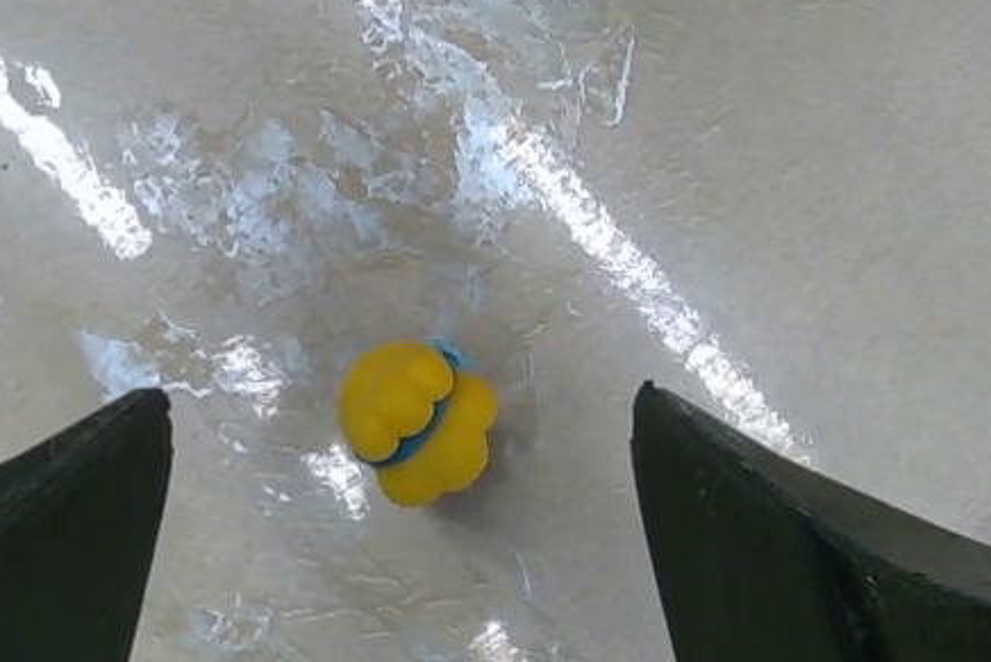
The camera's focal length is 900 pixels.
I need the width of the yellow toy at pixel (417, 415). 2.9cm
